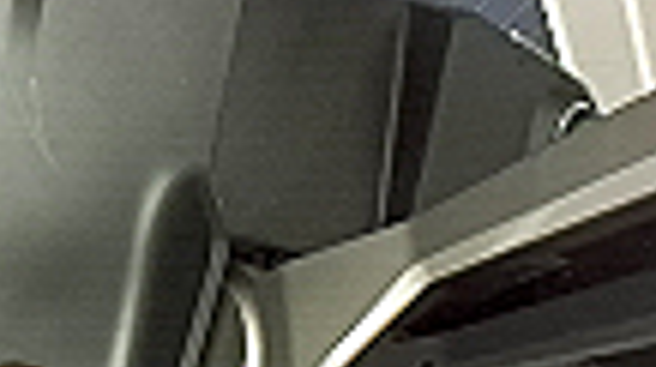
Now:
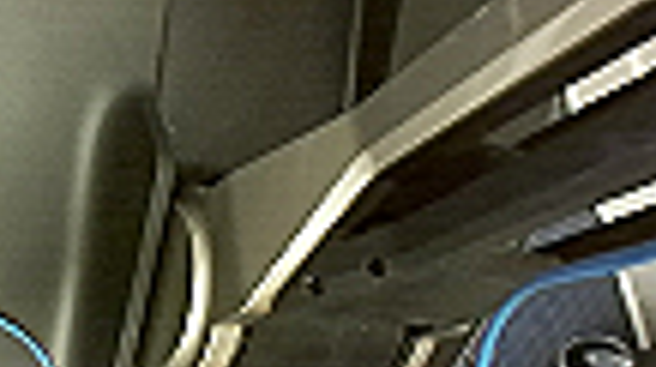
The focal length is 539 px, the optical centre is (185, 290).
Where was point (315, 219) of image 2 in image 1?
[369, 318]
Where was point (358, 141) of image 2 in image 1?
[413, 251]
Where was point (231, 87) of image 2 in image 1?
[277, 163]
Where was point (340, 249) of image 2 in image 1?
[390, 351]
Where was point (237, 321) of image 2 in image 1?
out of view
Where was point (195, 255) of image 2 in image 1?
[247, 334]
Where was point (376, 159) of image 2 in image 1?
[430, 270]
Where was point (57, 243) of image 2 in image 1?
[111, 313]
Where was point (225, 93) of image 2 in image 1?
[271, 169]
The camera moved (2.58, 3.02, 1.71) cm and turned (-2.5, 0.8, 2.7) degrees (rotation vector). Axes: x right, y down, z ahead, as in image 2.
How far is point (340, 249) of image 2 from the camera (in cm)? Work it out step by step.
In image 1: (390, 351)
Lens distortion: small
Without the rotation = (390, 351) rotated by (2.5, -0.8, -2.7) degrees = (383, 318)
Disparity in y = 318 - 249 = 69 px
Pixels from centre = 318 - 290 = 28 px
Depth = (focal length × move down - pixels from centre × move ahead) / disparity = (539 × 3.02 - 28 × 1.71) / 69 = (1627.78 - 47.88) / 69 = 1579.9 / 69 = 22.9 cm
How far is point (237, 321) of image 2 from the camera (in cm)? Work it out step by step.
In image 1: out of view, so can't triangulate
Depth ≈ 26.8 cm
